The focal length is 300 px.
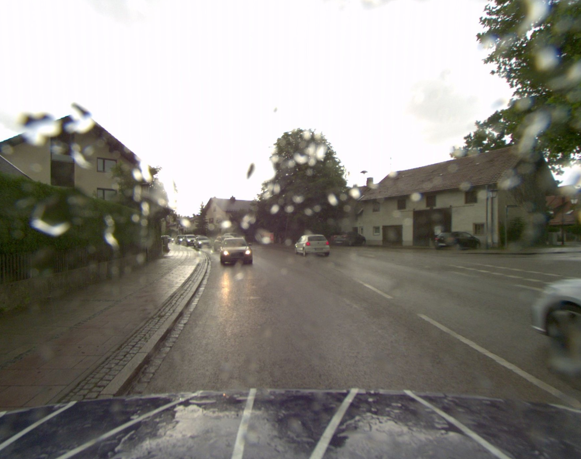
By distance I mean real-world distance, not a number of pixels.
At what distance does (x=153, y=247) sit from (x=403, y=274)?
13.3 meters

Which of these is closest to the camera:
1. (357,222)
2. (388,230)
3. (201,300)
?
(201,300)

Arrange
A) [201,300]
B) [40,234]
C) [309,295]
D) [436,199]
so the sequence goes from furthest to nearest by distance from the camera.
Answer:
[436,199] → [309,295] → [201,300] → [40,234]

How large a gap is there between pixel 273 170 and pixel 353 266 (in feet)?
85.7

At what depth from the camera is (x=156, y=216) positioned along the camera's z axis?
16170 millimetres

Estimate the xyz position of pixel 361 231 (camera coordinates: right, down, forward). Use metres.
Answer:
(8.27, 0.33, 37.39)

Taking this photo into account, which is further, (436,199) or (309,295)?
(436,199)

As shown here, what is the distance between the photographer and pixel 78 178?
25547 mm

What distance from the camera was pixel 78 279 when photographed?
24.9ft

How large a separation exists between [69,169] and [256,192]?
69.7 feet

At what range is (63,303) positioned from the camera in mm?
6249

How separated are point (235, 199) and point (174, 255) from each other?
52.9 m

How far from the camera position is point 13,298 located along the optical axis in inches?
203

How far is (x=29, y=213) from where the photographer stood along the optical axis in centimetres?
567

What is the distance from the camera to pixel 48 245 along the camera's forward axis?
625cm

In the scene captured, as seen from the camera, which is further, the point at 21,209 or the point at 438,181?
the point at 438,181

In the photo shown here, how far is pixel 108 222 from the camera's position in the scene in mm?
9832

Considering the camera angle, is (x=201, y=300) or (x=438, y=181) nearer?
(x=201, y=300)

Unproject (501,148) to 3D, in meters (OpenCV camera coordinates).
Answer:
(22.19, -8.53, 35.49)

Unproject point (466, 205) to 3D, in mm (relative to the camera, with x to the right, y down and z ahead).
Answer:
(14933, -2039, 28239)

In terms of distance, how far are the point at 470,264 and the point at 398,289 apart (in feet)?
25.1

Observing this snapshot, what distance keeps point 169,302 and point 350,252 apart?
60.0 ft

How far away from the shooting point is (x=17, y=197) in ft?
17.6
